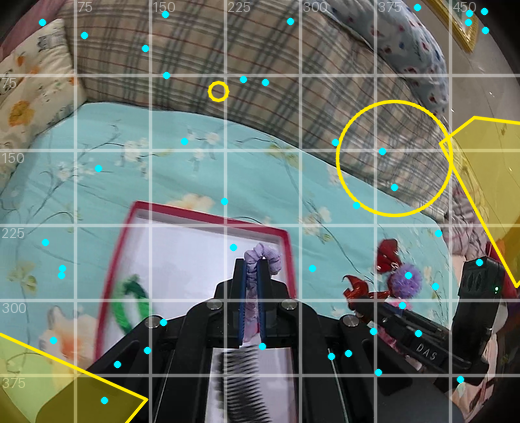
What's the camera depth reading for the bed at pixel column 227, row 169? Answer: Maybe 12.6 inches.
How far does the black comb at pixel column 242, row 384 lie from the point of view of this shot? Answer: 6.2 inches.
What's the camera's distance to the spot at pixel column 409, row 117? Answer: 14.5 inches, roughly.
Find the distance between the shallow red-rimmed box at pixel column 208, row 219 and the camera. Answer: Depth: 10.2 inches.
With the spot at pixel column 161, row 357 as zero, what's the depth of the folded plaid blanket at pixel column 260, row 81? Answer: 10.0 inches behind.
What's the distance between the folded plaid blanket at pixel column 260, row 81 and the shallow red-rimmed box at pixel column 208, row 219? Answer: 10.3 inches or so.
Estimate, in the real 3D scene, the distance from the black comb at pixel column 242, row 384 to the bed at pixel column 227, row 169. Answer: They're about 11.9 inches apart.
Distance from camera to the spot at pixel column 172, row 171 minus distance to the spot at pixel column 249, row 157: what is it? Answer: Looks like -2.1 inches.
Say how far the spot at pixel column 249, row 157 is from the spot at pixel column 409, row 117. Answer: Estimated: 18.0 inches.
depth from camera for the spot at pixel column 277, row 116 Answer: It's about 14.2 inches away.
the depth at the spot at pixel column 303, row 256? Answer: I'd estimate 12.1 inches.
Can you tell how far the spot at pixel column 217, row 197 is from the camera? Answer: Estimated at 11.7 inches.
